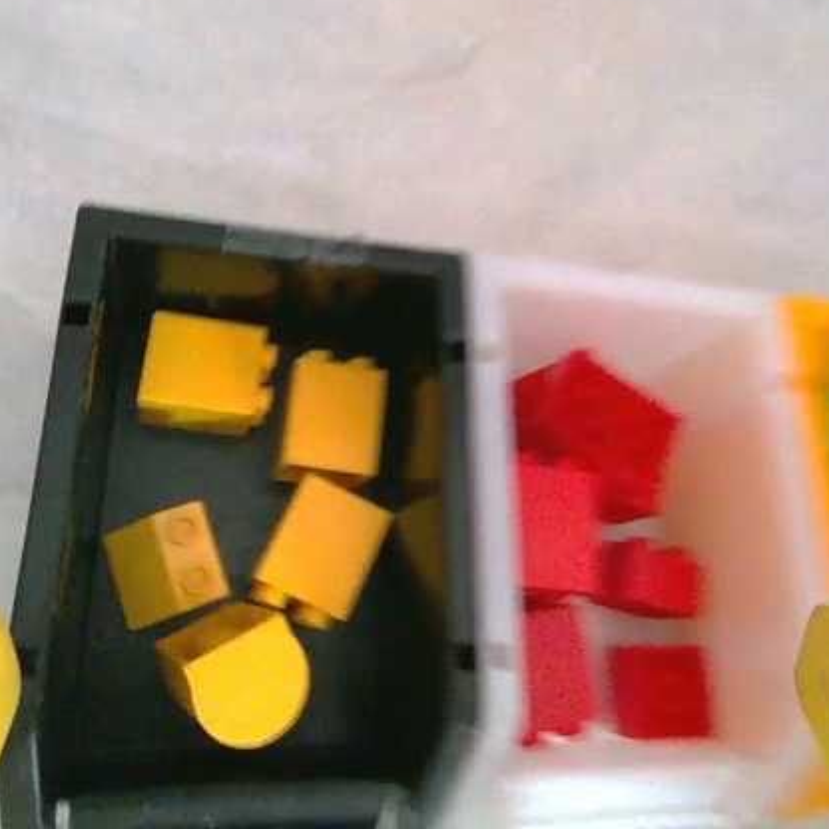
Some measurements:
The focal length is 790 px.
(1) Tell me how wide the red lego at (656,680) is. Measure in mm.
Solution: 36
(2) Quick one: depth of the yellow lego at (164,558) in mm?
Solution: 246
